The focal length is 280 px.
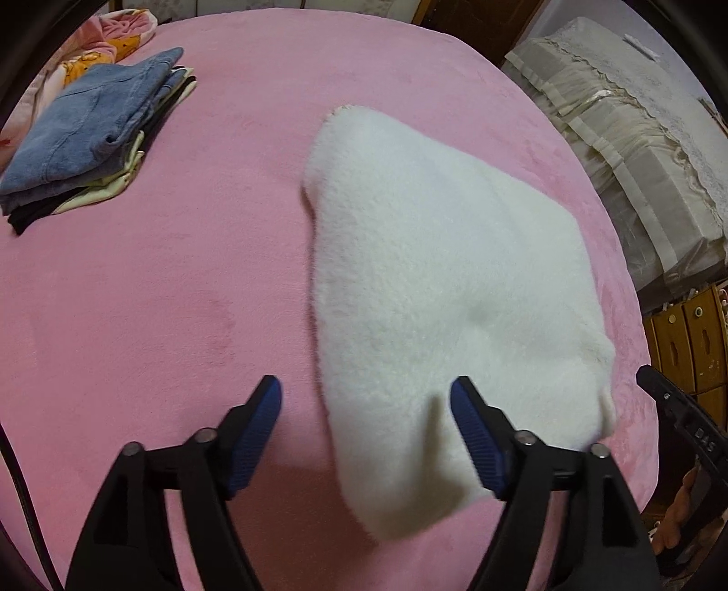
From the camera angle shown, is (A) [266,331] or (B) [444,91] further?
(B) [444,91]

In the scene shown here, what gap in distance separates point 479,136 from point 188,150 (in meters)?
0.40

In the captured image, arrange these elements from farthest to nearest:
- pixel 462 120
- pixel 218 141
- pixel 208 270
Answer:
pixel 462 120 > pixel 218 141 > pixel 208 270

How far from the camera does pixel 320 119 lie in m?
0.29

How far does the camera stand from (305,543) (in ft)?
0.43

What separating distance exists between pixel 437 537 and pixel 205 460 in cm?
18.3

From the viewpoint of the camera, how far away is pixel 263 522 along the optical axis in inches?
5.15

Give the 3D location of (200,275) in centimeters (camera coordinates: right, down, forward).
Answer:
(-11.5, -2.3, 17.6)

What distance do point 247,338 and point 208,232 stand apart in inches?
3.64

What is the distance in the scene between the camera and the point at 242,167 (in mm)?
222

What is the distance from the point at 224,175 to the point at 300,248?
11.0 cm

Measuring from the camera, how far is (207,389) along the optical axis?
0.15 m

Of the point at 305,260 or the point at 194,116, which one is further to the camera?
the point at 194,116

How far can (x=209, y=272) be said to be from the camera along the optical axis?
17.9 cm

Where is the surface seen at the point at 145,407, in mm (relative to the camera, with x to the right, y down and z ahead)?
(-143, 66, 136)

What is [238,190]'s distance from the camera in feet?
0.69

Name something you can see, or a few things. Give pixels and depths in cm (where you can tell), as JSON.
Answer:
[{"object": "folded white fleece garment", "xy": [445, 291]}, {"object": "pink bed cover", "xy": [159, 296], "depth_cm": 16.3}]

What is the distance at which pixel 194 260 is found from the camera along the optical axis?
0.18 metres
